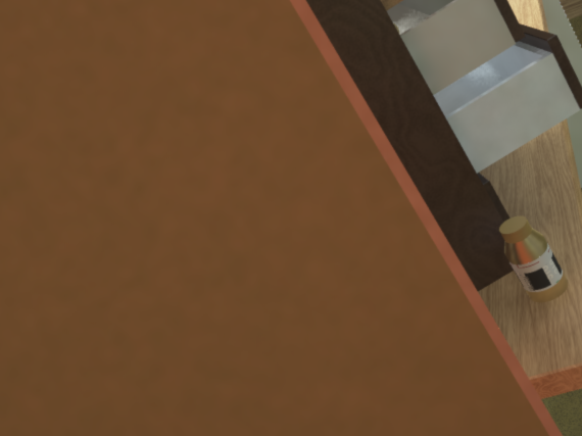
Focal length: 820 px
> Could you estimate how far the spot at 492,81 is from the camera? Report lengths in centimeters. Roughly is fine.
114
> Could you estimate how far the bottle seen at 532,260 is from the camera? Report lengths in centimeters. Roughly is fine.
87
> Could you estimate how far the spot at 496,101 is from the camera? Report lengths in centimeters. Roughly is fine.
92
> Could you estimate how far the spot at 556,290 is from the camera? Report lengths in centimeters. Roughly is fine.
89
